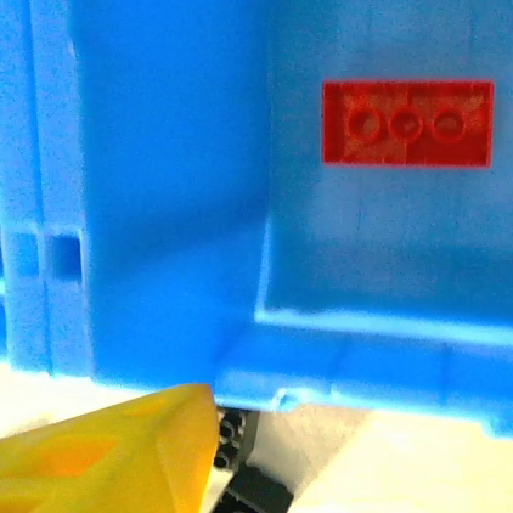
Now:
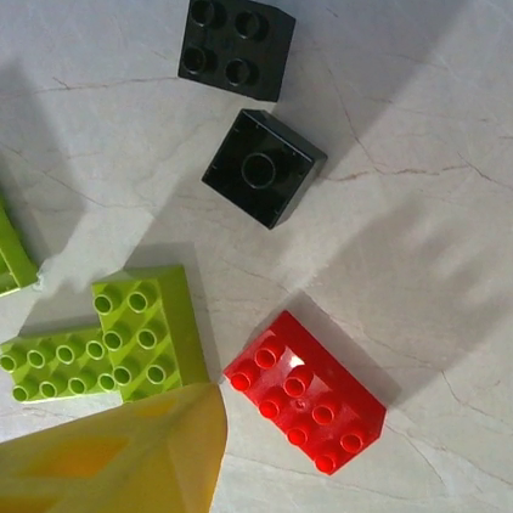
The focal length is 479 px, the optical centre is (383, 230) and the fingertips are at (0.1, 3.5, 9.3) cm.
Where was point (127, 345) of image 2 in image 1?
out of view
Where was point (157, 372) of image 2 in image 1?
out of view
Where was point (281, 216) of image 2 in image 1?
out of view
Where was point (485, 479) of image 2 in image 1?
out of view
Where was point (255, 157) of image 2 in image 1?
out of view
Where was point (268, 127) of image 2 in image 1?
[243, 501]
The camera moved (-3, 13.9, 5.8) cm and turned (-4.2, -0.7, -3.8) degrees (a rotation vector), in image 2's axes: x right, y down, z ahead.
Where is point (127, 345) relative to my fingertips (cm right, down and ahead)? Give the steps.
Same point in image 1: out of view, so can't triangulate
Estimated depth ≈ 20.0 cm
Right of the camera = (x − centre x) × depth ÷ focal length = (127 − 383) × 20.0 ÷ 479 = -10.7 cm
Down from the camera = (y − centre y) × depth ÷ focal length = (345 − 230) × 20.0 ÷ 479 = 4.8 cm
Offset = (right, down, depth) − fingertips = (-10.7, 4.8, 20.0) − (0.1, 3.5, 9.3) = (-10.8, 1.3, 10.7) cm
Would closing now pinch that exact spot? no
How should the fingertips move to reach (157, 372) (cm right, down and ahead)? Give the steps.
Same point in image 1: out of view, so can't triangulate
Estimated depth ≈ 20.0 cm
Right of the camera = (x − centre x) × depth ÷ focal length = (157 − 383) × 20.0 ÷ 479 = -9.4 cm
Down from the camera = (y − centre y) × depth ÷ focal length = (372 − 230) × 20.0 ÷ 479 = 5.9 cm
Offset = (right, down, depth) − fingertips = (-9.4, 5.9, 20.0) − (0.1, 3.5, 9.3) = (-9.5, 2.4, 10.7) cm
Would closing now pinch that exact spot? no
